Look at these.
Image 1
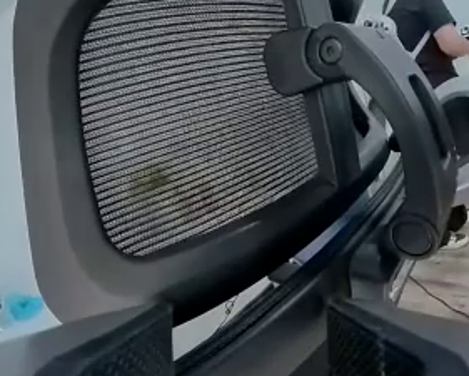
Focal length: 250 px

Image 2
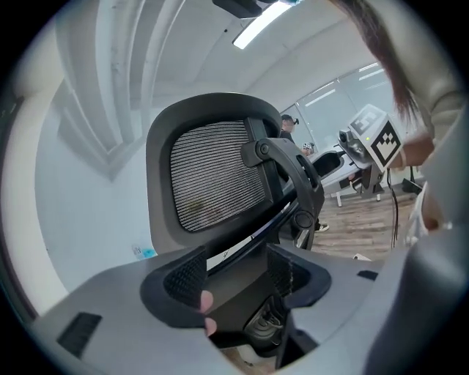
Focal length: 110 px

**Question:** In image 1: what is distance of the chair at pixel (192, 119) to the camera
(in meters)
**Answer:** 0.103 metres

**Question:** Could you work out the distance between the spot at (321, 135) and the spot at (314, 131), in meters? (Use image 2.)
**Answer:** 0.175 metres

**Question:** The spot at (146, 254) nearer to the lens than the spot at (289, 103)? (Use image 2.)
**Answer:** Yes

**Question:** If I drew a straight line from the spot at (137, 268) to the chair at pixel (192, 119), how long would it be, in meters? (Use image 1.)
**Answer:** 0.065 metres

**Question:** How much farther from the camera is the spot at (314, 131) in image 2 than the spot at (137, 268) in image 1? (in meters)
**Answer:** 1.889 metres

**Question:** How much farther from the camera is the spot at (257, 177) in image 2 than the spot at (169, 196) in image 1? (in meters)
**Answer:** 0.021 metres

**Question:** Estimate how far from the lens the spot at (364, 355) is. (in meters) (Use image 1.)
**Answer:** 0.063 metres

